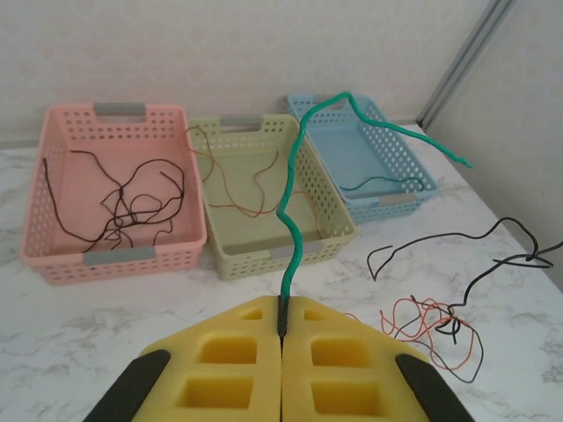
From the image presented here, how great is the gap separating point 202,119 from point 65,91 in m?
0.23

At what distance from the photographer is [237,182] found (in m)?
0.63

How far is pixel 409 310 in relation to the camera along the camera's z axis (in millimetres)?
544

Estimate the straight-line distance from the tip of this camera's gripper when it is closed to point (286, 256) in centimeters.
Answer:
38.0

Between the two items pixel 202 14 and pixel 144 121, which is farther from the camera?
pixel 144 121

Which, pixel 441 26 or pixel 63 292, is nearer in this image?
pixel 63 292

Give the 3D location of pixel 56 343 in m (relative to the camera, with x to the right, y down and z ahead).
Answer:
(-0.267, 0.159, 0.406)

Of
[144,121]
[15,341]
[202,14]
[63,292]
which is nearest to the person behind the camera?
[15,341]

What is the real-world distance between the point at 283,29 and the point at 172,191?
0.34 meters

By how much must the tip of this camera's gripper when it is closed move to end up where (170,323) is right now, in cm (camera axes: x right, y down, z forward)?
(-14.6, 11.9, 35.5)

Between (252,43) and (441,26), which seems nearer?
(252,43)

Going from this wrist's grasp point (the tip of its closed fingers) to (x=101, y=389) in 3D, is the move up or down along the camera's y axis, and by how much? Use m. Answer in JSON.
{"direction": "down", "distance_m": 0.174}

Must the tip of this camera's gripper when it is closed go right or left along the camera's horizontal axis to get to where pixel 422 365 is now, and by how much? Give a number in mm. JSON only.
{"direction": "right", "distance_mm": 24}

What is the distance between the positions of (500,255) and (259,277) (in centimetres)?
48.8

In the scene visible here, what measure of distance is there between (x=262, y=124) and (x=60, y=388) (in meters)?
0.50

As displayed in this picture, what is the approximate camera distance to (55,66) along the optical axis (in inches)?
20.57

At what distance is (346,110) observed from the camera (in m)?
0.77

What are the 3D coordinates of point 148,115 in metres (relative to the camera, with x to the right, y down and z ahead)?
(-0.227, -0.164, 0.590)

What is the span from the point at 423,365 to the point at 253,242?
1.644ft

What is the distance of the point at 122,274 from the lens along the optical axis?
464 millimetres

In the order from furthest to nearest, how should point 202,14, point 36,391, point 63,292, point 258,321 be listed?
1. point 202,14
2. point 63,292
3. point 36,391
4. point 258,321

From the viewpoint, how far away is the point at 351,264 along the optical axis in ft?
1.89

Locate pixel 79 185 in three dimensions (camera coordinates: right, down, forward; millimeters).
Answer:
(-321, -39, 545)

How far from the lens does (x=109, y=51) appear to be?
532mm

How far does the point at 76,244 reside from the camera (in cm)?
48.4

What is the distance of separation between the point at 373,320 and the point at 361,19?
54.2 cm

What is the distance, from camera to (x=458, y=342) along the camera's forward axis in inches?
20.78
